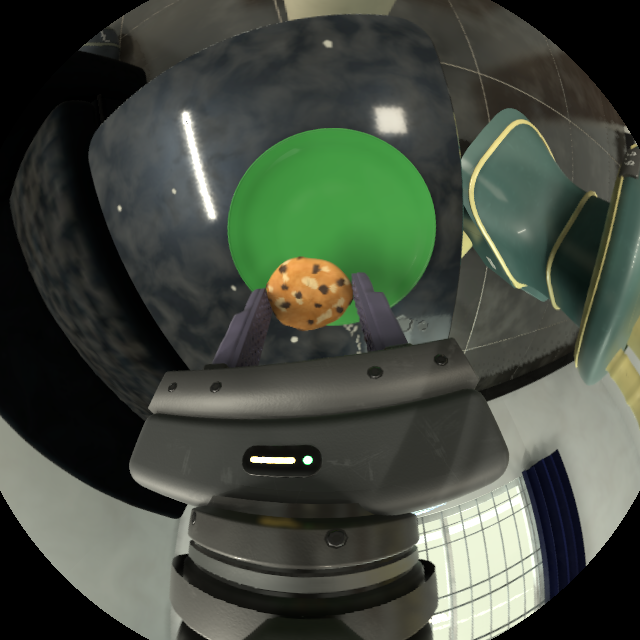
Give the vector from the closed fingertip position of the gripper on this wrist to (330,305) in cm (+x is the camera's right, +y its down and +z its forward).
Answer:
(1.4, 0.9, -0.1)

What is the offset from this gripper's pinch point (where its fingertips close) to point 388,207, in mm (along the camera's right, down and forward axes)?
(71, -86, 28)

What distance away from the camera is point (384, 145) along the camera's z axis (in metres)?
0.135

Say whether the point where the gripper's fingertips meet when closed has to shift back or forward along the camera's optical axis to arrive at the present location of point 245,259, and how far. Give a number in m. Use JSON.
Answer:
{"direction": "forward", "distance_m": 0.050}

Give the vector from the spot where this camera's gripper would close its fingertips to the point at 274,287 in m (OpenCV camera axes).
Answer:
(-0.023, -0.002, -0.009)

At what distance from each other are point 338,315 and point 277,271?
5.3 centimetres

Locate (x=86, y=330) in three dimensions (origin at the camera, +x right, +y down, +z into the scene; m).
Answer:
(-0.584, 0.026, 0.320)

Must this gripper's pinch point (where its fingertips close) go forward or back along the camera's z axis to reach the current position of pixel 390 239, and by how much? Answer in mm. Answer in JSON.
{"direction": "forward", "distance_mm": 48}

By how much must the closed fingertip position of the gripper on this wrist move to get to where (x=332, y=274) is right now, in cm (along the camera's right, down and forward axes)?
(1.5, -0.9, -1.6)

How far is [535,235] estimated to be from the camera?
0.868 ft

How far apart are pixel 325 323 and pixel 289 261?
0.179 ft

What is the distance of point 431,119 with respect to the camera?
0.125m

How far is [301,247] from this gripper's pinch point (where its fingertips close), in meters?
0.076

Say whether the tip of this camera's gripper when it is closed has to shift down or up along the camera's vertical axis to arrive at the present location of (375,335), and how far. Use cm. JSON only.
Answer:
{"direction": "down", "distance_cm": 2.6}

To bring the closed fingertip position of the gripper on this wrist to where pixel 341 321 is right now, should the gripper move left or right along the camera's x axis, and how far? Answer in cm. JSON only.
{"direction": "right", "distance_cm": 3.1}

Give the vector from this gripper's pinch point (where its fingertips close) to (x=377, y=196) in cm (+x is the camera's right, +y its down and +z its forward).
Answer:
(6.0, -9.4, 2.3)

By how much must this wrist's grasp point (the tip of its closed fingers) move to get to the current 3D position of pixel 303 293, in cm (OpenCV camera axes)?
(-0.4, 0.2, -0.8)

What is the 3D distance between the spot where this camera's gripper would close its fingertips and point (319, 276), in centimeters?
1.8

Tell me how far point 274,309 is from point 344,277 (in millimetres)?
54

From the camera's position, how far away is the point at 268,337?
0.283 meters
